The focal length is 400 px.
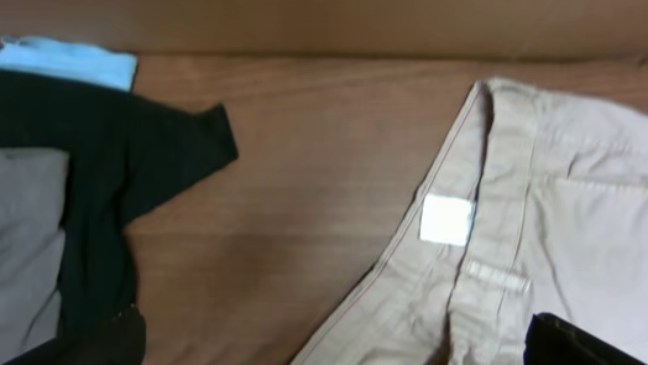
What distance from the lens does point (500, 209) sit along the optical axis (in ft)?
1.133

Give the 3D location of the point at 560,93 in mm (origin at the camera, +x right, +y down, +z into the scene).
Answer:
(222, -83, 367)

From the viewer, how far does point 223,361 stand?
1.071 ft

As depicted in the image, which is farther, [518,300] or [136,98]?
[136,98]

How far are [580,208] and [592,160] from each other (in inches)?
1.85

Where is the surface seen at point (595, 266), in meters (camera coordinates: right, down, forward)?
(0.233, 0.072, 0.334)

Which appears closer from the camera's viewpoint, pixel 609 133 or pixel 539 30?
pixel 539 30

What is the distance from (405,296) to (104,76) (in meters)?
0.328

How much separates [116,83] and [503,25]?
0.340 metres

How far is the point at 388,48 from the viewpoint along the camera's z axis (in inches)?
14.34

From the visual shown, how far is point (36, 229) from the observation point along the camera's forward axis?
313mm

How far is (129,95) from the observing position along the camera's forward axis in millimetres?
364

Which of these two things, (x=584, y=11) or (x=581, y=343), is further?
(x=584, y=11)

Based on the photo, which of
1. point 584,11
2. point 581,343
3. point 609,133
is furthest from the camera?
point 609,133

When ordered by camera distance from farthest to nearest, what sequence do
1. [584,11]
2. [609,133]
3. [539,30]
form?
1. [609,133]
2. [539,30]
3. [584,11]

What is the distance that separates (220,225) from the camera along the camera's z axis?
35.0 cm

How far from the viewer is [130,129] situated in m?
0.353

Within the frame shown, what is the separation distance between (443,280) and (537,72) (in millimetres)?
216

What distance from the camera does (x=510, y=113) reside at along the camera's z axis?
362mm

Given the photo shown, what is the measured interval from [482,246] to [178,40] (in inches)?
12.64

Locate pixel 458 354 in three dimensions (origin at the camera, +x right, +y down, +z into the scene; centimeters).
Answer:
(11.0, 14.1, 32.2)

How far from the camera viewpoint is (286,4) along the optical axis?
306mm

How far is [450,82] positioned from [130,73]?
0.968 ft
